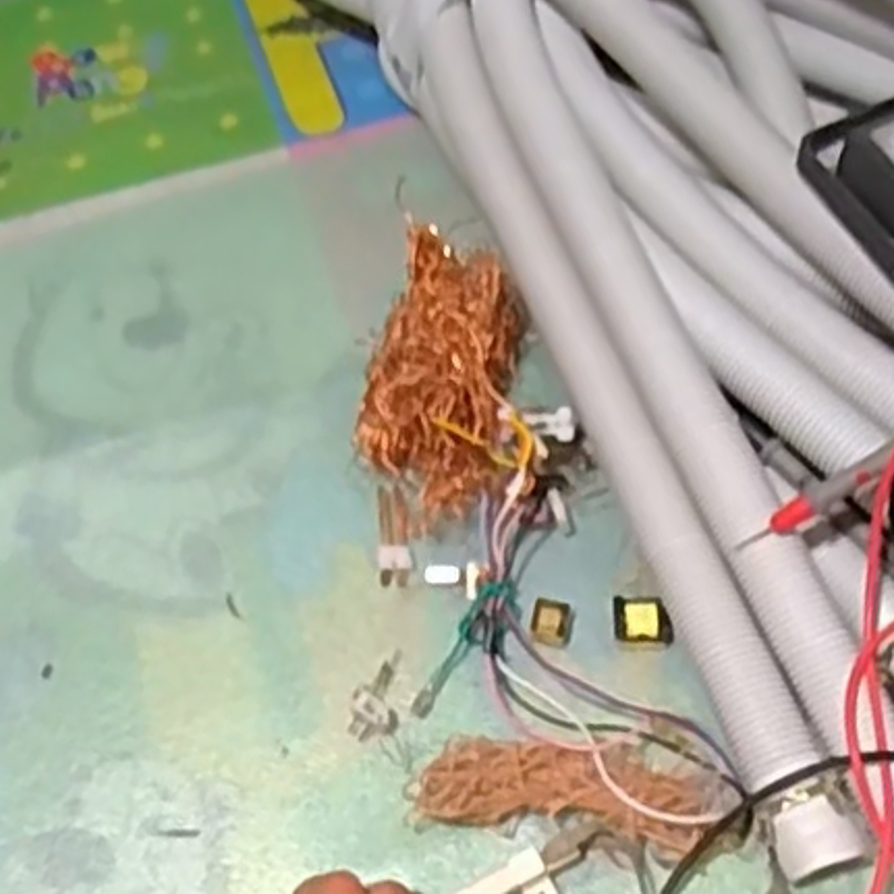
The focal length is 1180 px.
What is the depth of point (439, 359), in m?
0.54
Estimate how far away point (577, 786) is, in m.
0.46
